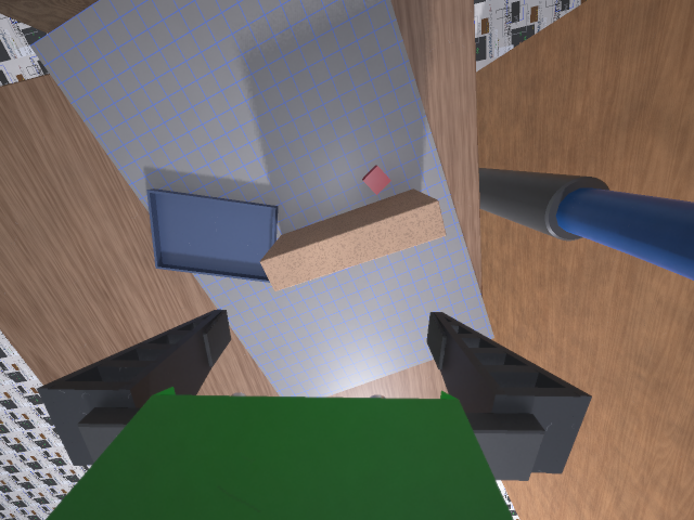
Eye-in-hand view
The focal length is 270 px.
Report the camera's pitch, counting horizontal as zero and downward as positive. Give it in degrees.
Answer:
69
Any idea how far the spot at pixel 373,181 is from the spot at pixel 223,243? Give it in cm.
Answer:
23.9
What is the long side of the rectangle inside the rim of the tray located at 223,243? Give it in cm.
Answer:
16.7
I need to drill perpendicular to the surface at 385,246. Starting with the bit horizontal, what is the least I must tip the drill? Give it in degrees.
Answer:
90
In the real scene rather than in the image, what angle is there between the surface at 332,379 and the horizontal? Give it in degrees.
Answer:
0
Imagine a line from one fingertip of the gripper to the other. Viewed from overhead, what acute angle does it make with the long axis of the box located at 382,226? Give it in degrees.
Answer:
20
